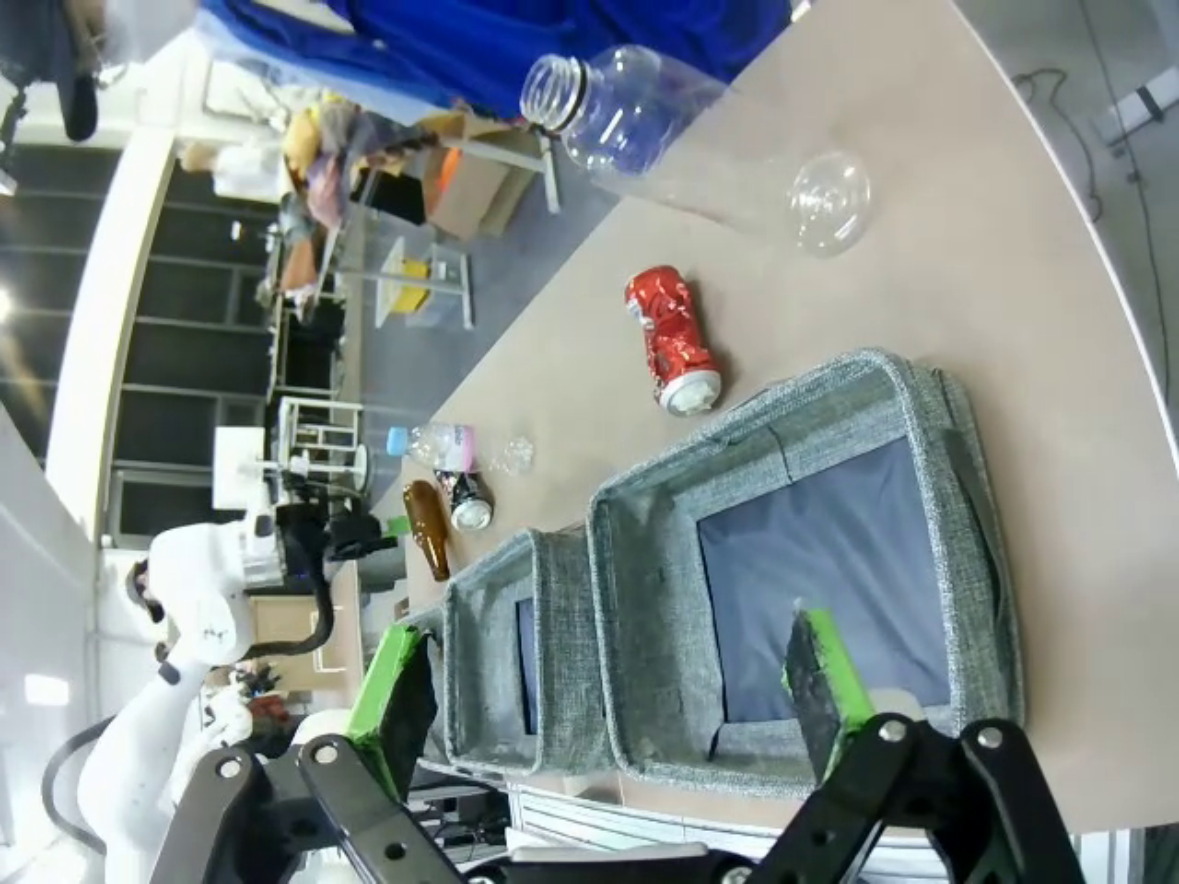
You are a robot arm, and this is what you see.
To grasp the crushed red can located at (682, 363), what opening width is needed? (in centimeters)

4

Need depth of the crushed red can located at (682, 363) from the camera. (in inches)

20

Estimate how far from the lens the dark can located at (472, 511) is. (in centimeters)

90

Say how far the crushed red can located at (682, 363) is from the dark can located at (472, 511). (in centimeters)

48

